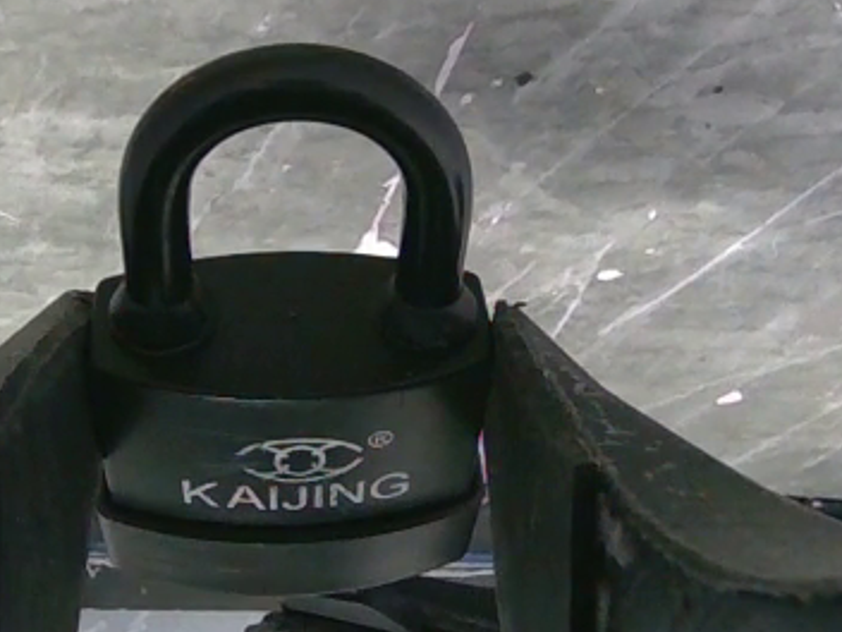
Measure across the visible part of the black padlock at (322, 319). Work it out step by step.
Real size ≈ 5.1 cm
Endpoints: (96, 319), (486, 319)
Apparent size = 486 - 96 = 390 px
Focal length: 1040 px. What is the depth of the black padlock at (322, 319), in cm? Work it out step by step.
Depth = focal length × real size / apparent size = 1040 × 5.1 / 390 = 13.6 cm
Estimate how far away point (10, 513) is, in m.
0.097
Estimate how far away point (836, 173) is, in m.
0.314
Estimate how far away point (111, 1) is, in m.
0.239
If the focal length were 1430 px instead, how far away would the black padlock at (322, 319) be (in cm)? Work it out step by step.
Depth = focal length × real size / apparent size = 1430 × 5.1 / 390 = 18.7 cm
